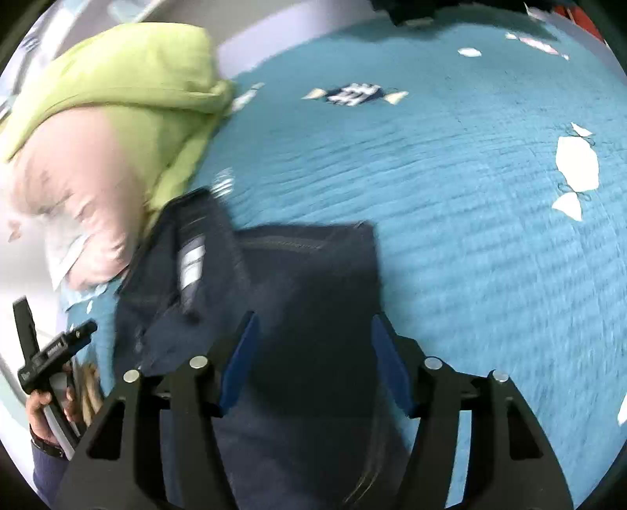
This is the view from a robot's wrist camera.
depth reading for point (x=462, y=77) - 23.3 centimetres
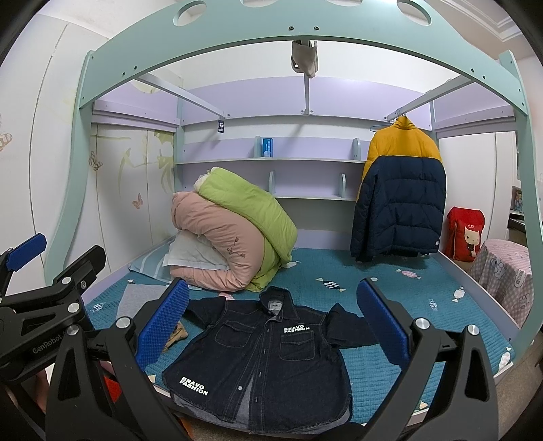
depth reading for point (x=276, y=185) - 137.7 centimetres
